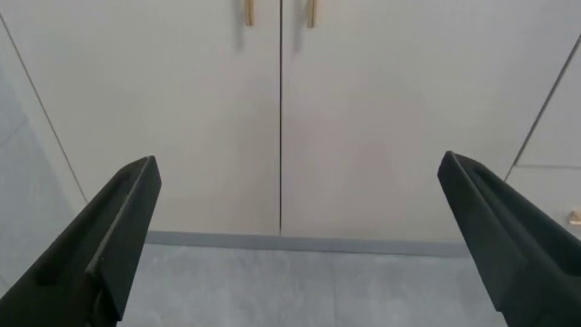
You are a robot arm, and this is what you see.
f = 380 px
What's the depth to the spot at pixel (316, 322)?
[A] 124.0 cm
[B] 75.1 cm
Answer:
B
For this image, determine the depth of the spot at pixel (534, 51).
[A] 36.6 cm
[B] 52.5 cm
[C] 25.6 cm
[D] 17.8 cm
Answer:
B
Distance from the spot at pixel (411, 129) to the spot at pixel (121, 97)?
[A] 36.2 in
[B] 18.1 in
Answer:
B
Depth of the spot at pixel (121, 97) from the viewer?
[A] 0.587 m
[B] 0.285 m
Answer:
A
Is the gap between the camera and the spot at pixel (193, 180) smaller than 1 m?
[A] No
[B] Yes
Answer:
B
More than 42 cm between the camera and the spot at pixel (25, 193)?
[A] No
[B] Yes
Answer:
B
